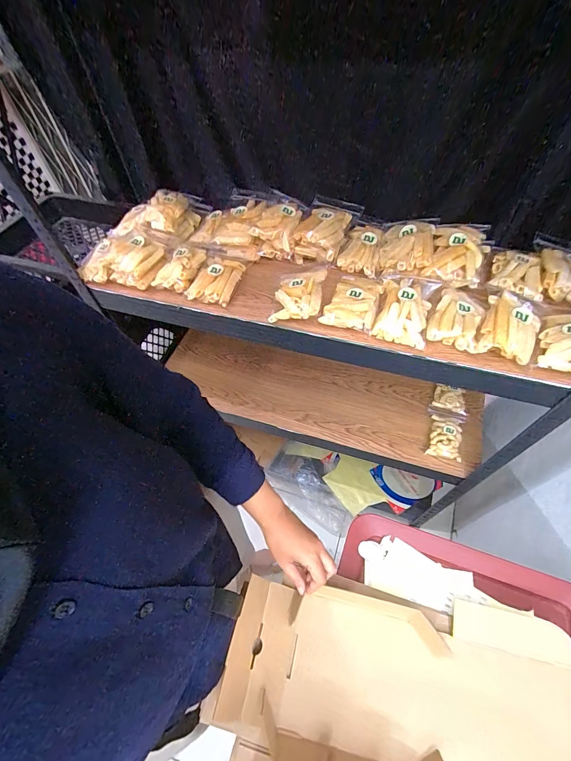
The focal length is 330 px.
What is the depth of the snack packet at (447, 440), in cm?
80.2
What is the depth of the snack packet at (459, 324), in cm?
50.7
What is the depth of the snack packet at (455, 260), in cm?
55.1
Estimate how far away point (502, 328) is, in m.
0.461
